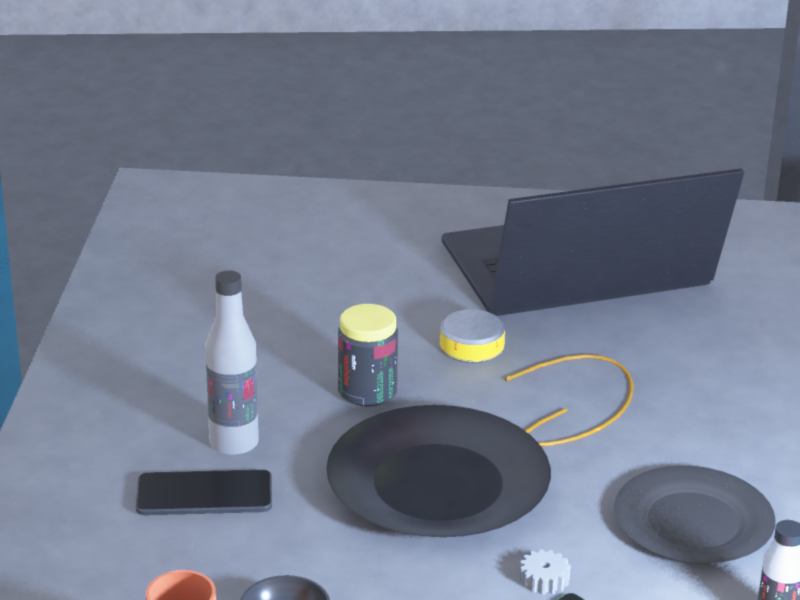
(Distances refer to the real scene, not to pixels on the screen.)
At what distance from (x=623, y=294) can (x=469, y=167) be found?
2.326 m

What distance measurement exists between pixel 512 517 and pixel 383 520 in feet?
0.483

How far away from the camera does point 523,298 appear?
260.9 centimetres

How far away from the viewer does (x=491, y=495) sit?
7.437ft

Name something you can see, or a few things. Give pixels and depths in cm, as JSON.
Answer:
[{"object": "phone", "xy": [204, 492], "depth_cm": 225.6}, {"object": "bottle", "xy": [231, 372], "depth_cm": 227.6}]

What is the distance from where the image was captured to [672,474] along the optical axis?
7.528ft

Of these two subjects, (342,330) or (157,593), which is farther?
(342,330)

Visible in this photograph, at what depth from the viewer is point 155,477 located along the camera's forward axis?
89.77 inches

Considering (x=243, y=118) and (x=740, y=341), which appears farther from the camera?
(x=243, y=118)

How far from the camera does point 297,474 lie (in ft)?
7.557

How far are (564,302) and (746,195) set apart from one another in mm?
2320

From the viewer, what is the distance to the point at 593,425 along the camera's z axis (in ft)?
7.877

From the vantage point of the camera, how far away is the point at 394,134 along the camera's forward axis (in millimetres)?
5120

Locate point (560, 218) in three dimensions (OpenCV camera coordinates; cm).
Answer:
(20.9, -10.6, 251.6)

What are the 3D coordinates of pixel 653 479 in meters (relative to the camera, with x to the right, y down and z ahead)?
(0.300, 0.212, 2.286)

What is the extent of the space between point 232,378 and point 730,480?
600mm

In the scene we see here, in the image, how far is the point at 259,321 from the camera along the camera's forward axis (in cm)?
260.0

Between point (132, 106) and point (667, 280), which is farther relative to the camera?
point (132, 106)
